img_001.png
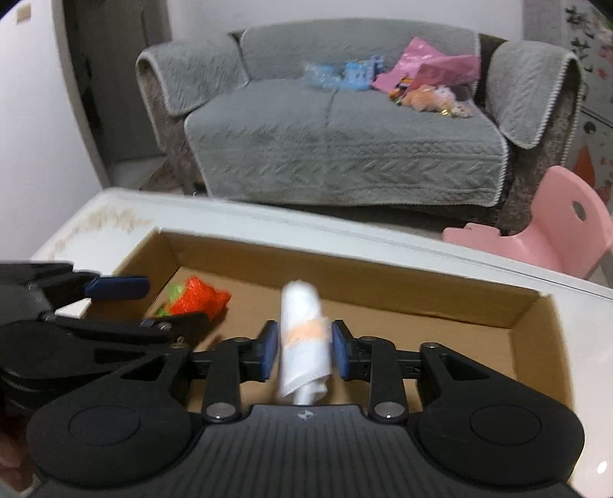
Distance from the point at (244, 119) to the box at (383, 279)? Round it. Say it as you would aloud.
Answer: ninety-one centimetres
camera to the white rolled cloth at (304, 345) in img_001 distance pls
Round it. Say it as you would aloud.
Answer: twelve centimetres
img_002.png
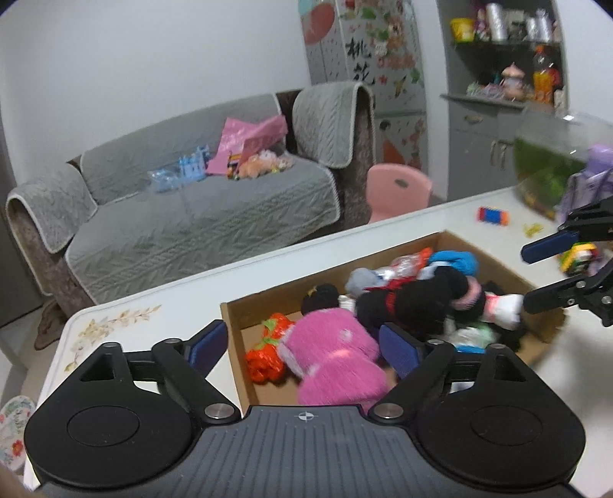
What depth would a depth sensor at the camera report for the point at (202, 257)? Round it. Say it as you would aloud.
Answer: one hundred five centimetres
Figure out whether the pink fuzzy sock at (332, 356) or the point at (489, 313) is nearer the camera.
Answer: the pink fuzzy sock at (332, 356)
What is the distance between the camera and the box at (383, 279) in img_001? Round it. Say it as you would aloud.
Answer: seventeen centimetres
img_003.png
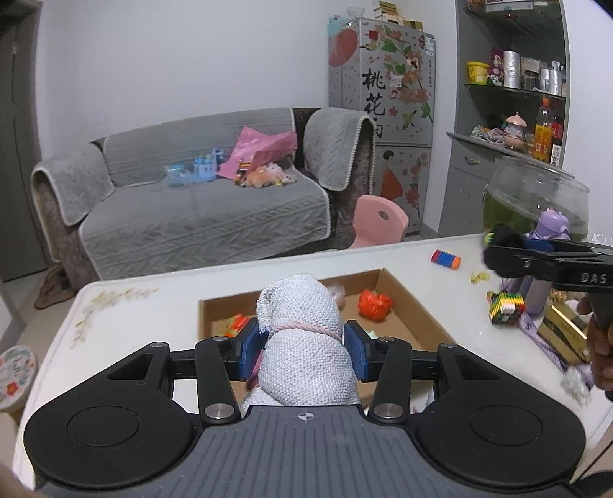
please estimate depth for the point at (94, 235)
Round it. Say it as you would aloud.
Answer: one hundred centimetres
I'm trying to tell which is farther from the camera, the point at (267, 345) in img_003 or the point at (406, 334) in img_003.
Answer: the point at (406, 334) in img_003
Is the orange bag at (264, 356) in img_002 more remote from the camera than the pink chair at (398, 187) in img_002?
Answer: nope
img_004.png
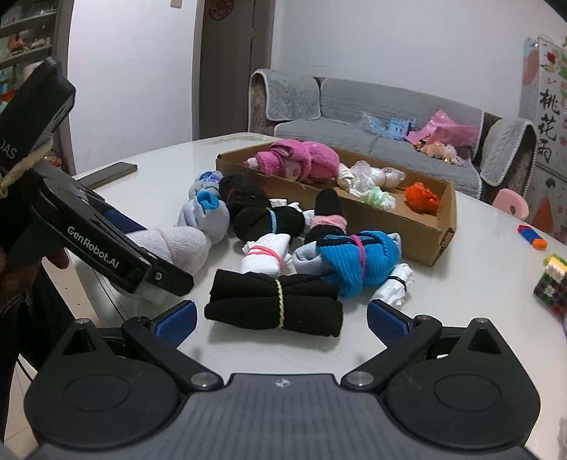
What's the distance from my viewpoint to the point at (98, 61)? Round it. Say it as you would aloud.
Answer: eighty-eight centimetres
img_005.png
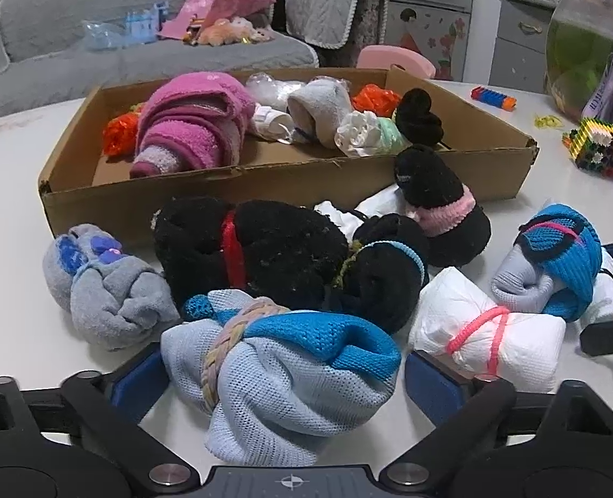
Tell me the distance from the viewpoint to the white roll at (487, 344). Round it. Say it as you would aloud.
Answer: fourteen centimetres
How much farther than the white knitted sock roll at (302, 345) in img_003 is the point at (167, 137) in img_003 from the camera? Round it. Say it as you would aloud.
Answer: one hundred twenty-eight centimetres
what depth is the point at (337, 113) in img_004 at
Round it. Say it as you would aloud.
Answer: one hundred sixty-eight centimetres
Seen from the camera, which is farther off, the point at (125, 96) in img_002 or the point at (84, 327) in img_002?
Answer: the point at (125, 96) in img_002
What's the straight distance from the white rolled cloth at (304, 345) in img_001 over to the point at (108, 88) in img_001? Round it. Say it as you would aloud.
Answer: two hundred forty-two centimetres
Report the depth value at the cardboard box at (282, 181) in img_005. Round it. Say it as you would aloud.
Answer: twenty-one centimetres
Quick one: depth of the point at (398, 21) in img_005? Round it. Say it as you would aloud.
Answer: one hundred twenty-nine centimetres
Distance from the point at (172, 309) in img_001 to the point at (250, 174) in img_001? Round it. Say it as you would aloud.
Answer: ninety centimetres
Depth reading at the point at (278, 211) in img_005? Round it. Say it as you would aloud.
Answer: sixteen centimetres
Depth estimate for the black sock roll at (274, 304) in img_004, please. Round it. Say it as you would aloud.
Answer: sixteen centimetres
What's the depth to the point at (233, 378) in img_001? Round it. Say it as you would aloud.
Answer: seven centimetres
